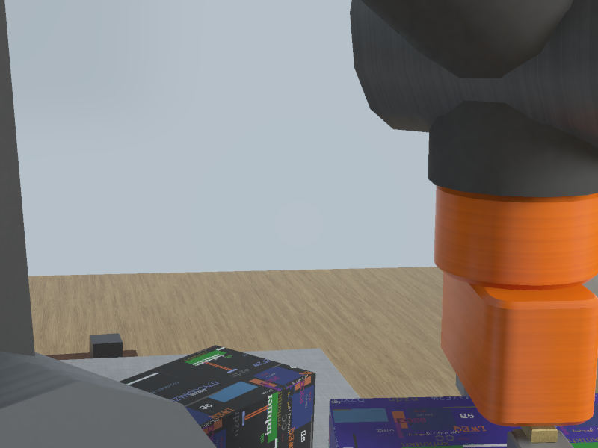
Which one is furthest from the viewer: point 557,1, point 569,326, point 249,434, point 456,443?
point 249,434

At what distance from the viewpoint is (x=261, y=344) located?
3.816m

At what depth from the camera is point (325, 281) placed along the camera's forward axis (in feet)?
16.103

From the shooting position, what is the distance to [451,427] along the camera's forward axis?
41.5 centimetres

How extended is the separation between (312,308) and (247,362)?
3.753 metres

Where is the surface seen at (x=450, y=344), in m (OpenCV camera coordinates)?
(0.073, 0.058, 0.429)

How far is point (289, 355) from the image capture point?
851 millimetres

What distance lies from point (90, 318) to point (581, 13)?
3954 millimetres

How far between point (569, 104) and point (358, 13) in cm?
9.4

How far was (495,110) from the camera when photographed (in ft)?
1.161

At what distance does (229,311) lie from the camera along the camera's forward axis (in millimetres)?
4278

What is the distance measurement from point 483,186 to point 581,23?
7.7cm

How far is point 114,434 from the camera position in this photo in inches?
5.18

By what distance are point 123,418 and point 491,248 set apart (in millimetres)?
259

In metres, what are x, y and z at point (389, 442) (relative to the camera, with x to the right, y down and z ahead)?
(0.041, 0.099, 0.403)

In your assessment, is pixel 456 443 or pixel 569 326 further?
pixel 456 443

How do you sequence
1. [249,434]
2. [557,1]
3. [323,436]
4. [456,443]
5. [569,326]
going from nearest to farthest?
1. [557,1]
2. [569,326]
3. [456,443]
4. [249,434]
5. [323,436]

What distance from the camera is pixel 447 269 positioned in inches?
15.27

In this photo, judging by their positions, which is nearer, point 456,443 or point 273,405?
point 456,443

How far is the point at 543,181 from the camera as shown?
35.4 cm

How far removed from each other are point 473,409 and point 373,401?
48 millimetres

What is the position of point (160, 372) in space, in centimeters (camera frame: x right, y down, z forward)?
(-9.8, 10.5, 62.8)
